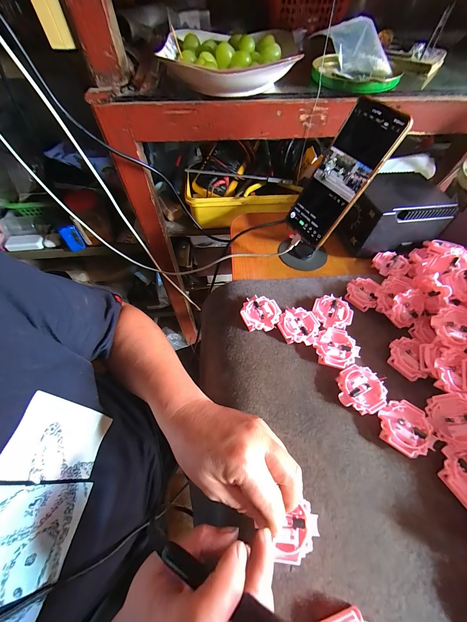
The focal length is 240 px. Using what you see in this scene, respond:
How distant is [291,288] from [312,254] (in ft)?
0.303

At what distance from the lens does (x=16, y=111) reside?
1.924 feet

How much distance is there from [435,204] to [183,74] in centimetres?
39.6

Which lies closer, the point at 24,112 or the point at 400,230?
the point at 400,230

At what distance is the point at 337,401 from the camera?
0.284 metres

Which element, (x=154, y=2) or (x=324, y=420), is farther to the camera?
(x=154, y=2)

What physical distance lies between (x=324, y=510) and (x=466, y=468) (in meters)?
0.148

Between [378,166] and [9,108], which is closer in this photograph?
[378,166]

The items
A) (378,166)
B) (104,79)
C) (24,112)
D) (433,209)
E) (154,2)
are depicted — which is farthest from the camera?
(24,112)

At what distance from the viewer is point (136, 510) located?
1.097 ft

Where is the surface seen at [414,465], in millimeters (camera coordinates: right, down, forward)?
(188, 161, 252)

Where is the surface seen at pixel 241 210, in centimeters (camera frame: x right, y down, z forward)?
(1.7, -21.2, 51.1)

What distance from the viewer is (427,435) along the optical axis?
0.837 ft

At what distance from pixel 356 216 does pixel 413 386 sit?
10.62 inches

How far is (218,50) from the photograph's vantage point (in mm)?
351

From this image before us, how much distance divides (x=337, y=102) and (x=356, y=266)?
0.799 ft

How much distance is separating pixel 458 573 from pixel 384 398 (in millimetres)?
145

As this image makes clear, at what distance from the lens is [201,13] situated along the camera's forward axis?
1.286 feet

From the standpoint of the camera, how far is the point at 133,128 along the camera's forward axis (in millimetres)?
357

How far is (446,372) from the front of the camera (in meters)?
0.269

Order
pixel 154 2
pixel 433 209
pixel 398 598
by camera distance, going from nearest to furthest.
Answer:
pixel 398 598
pixel 433 209
pixel 154 2

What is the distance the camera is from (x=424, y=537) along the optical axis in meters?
0.222

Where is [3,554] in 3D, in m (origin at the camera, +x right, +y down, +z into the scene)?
(-0.182, 0.193, 0.192)
